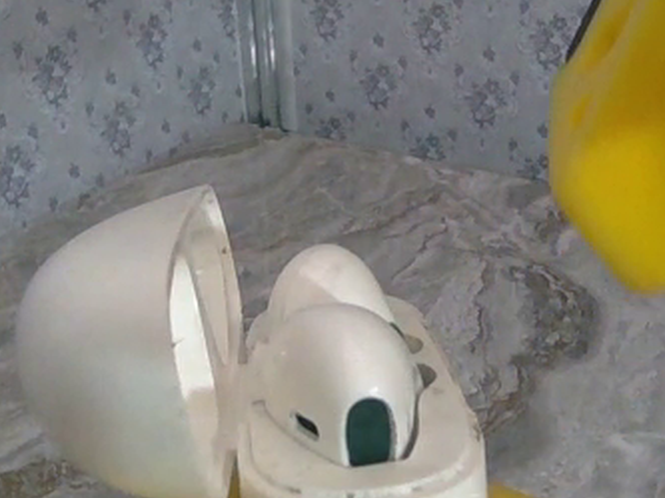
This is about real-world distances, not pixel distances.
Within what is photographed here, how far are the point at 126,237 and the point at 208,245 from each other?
0.046 feet

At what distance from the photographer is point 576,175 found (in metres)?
0.078

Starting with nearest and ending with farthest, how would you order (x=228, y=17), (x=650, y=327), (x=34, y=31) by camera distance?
1. (x=650, y=327)
2. (x=34, y=31)
3. (x=228, y=17)

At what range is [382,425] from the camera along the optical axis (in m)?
0.059

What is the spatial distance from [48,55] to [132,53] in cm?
9.2

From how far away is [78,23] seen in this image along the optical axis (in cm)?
64.2

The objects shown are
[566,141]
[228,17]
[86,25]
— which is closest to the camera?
[566,141]

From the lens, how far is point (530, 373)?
43.8cm

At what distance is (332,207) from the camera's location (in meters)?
0.626

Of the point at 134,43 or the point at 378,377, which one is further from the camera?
the point at 134,43

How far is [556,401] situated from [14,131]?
0.449 meters

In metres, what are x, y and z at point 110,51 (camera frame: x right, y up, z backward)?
(-0.191, 0.171, -0.678)

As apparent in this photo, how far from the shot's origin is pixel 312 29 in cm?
81.0

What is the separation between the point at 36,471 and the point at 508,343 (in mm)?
265

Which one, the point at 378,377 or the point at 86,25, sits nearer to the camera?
the point at 378,377

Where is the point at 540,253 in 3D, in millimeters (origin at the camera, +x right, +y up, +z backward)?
(147, -3, -553)

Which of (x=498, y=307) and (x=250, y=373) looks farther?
(x=498, y=307)

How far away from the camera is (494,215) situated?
1.986ft

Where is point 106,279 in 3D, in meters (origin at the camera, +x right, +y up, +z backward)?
(-0.018, -0.002, -0.062)

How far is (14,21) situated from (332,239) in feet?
0.953

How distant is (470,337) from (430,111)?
36.4 cm

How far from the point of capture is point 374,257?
55.5 cm

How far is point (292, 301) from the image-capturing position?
8.2 centimetres
